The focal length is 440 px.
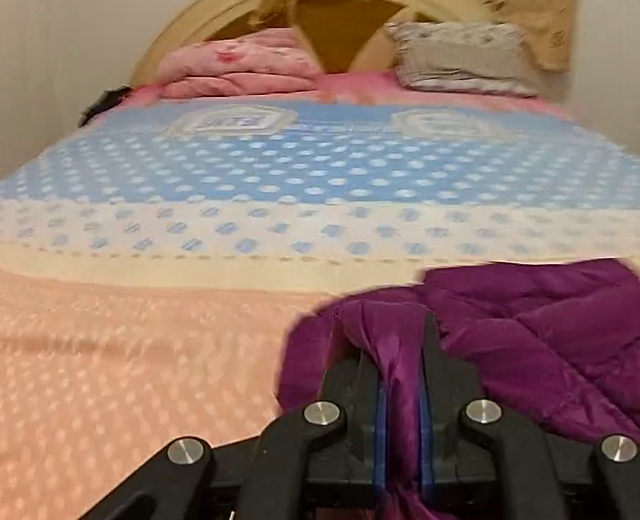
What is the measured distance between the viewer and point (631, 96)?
1.71 m

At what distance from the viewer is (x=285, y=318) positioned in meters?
0.44

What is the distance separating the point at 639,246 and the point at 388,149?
533 mm

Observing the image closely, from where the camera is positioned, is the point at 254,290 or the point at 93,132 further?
the point at 93,132

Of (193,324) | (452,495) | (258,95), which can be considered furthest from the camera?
(258,95)

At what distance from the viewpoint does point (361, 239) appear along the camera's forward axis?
57.2 cm

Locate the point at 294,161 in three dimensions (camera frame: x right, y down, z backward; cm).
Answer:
(-5.1, -18.5, -82.7)

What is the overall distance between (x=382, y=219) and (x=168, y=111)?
883mm

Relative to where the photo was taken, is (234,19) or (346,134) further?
(234,19)

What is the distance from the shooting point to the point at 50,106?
1876 millimetres

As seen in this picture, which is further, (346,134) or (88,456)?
(346,134)

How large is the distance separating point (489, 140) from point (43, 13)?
208.4 cm

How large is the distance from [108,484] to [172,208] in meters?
0.47

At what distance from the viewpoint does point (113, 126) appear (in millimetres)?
1100

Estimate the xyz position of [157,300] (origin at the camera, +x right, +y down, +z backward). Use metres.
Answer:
(-0.179, 0.048, -0.464)

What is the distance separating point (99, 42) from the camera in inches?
70.04

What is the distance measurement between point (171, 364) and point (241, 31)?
1.73m

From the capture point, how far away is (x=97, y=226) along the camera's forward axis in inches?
23.79

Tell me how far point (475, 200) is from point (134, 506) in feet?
2.29

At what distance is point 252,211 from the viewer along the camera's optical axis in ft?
2.11

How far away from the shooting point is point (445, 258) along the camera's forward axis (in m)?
0.53

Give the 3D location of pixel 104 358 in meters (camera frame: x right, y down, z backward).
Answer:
(-0.206, 0.096, -0.379)

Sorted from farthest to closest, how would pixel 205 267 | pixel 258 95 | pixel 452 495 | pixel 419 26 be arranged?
pixel 419 26 → pixel 258 95 → pixel 205 267 → pixel 452 495
